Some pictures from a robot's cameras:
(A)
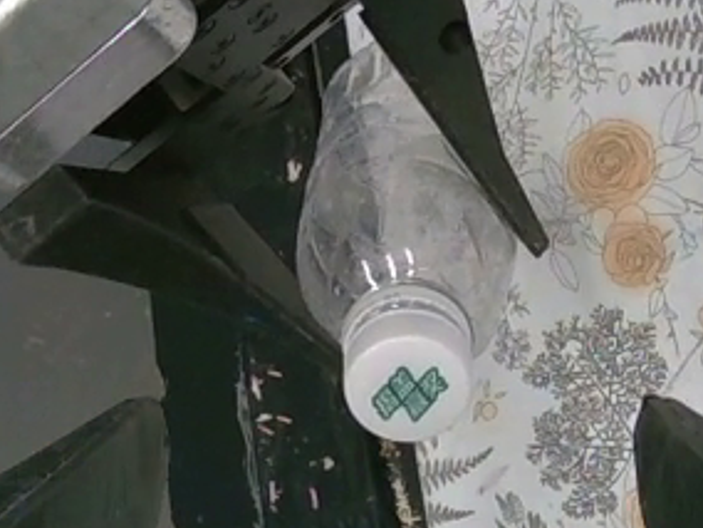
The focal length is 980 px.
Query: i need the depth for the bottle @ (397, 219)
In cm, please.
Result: 25.1 centimeters
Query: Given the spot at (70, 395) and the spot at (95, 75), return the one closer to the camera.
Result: the spot at (95, 75)
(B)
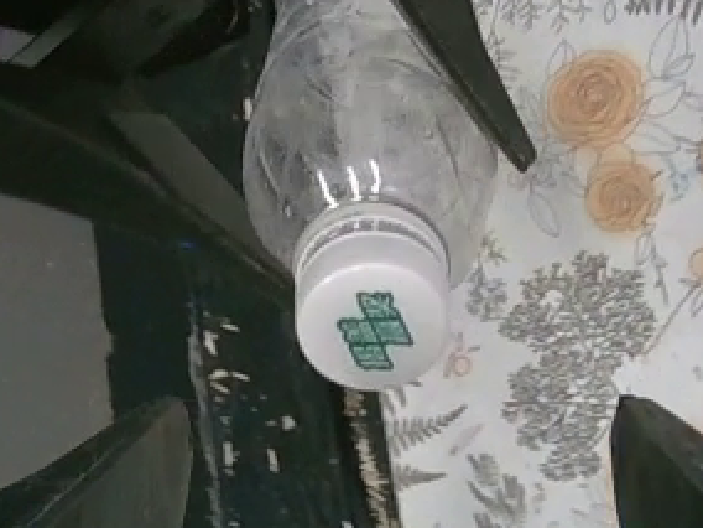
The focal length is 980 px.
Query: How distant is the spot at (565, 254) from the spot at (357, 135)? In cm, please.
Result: 18.1 centimeters
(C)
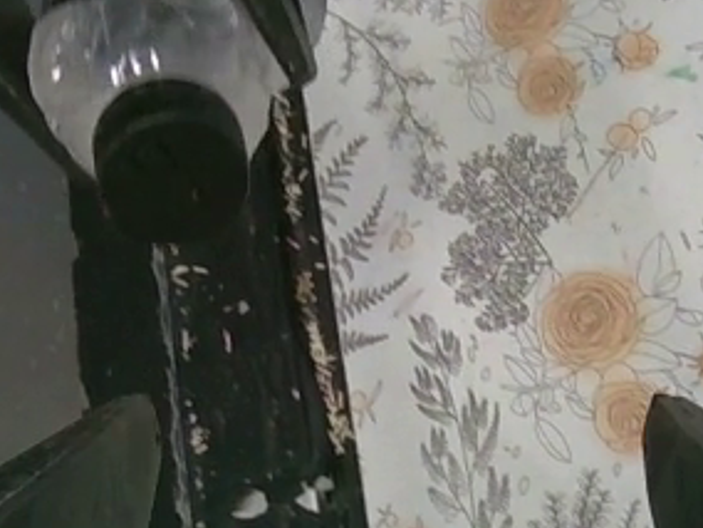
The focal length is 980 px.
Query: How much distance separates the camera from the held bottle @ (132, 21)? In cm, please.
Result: 21.2 centimeters
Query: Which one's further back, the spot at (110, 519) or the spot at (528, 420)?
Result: the spot at (528, 420)
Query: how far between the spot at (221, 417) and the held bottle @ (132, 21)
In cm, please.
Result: 26.7 centimeters
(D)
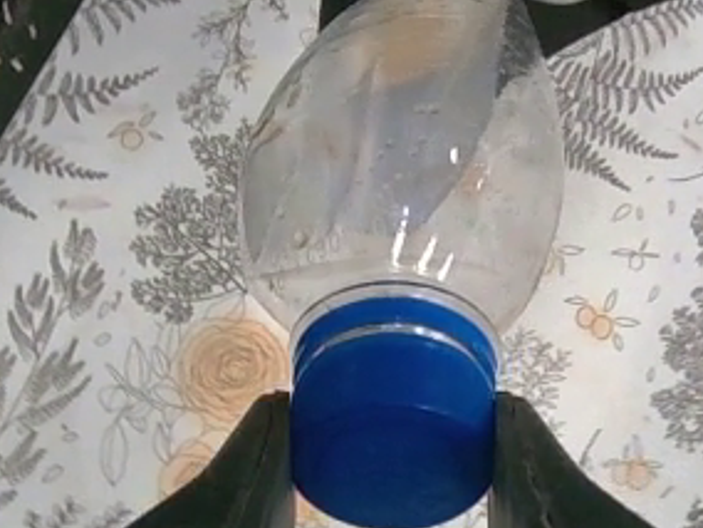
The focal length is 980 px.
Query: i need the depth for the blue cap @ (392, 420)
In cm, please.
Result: 13.0 centimeters
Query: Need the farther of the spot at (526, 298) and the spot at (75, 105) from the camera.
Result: the spot at (75, 105)
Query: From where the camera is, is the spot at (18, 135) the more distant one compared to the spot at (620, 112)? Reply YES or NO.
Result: NO
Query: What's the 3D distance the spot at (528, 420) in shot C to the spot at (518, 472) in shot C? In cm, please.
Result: 2.1 centimeters
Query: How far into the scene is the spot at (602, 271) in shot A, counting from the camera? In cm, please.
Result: 39.9 centimeters
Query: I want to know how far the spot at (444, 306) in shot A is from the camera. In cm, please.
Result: 22.9 centimeters
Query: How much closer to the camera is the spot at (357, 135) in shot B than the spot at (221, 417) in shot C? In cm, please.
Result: 23.7 centimeters
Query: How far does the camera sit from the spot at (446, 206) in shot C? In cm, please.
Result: 42.3 centimeters
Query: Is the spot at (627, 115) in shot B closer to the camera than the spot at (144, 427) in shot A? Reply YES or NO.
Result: NO
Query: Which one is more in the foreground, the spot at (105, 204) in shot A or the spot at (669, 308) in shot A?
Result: the spot at (105, 204) in shot A
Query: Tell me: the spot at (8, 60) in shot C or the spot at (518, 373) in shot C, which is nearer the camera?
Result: the spot at (8, 60) in shot C
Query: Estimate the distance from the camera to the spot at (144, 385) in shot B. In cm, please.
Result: 46.6 centimeters
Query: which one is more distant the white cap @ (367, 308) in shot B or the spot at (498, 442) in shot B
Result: the spot at (498, 442) in shot B
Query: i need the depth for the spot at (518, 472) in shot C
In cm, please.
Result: 37.4 centimeters
